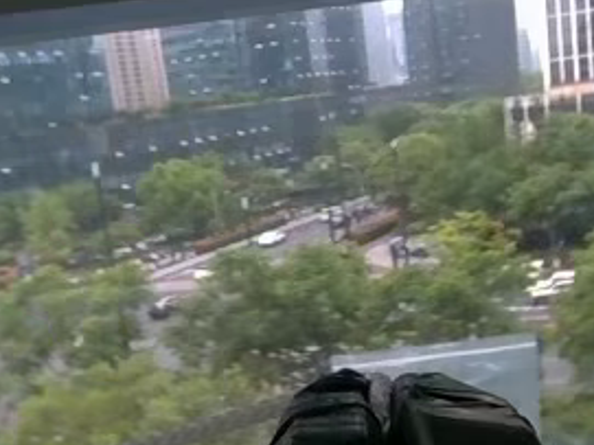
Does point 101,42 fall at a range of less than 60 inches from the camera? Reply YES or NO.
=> YES
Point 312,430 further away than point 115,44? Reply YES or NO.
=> NO
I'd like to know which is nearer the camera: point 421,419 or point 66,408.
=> point 421,419
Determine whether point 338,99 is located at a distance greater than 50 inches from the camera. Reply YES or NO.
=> NO
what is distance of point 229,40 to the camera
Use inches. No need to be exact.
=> 31 inches
